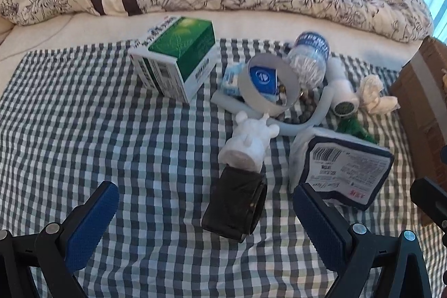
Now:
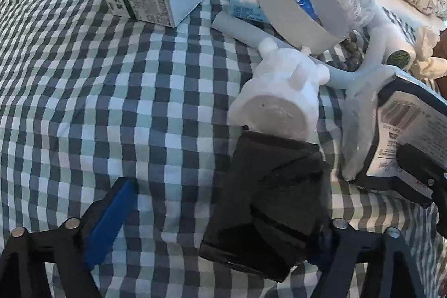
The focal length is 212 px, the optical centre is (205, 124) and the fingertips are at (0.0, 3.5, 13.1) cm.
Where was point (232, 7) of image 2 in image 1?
[222, 88]
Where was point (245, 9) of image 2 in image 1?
[230, 90]
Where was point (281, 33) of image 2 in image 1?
[251, 106]
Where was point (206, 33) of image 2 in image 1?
[207, 105]
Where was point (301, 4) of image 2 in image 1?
[267, 82]
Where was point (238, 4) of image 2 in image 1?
[226, 87]
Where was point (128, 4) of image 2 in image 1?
[158, 86]
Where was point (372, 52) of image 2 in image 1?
[320, 106]
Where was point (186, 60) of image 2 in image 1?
[195, 126]
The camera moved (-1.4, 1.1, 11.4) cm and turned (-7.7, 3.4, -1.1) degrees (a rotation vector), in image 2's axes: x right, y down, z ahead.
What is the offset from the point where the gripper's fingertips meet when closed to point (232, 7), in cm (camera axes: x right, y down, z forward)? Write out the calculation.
Same point in image 1: (222, 88)
Lens distortion: too large to triangulate
Depth by eye ≈ 14.8 cm
Right of the camera ≈ 2.2 cm
Down from the camera ≈ -9.2 cm
From the fingertips = (right, down, depth) − fingertips = (2.2, -9.2, 14.8) − (0.0, 3.5, 13.1) = (2.2, -12.7, 1.7) cm
Between the fingers? no
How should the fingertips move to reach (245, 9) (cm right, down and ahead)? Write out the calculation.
Same point in image 1: (230, 90)
Lens distortion: too large to triangulate
Depth by eye ≈ 14.6 cm
Right of the camera ≈ 3.1 cm
Down from the camera ≈ -8.9 cm
From the fingertips = (right, down, depth) − fingertips = (3.1, -8.9, 14.6) − (0.0, 3.5, 13.1) = (3.1, -12.4, 1.5) cm
Between the fingers? no
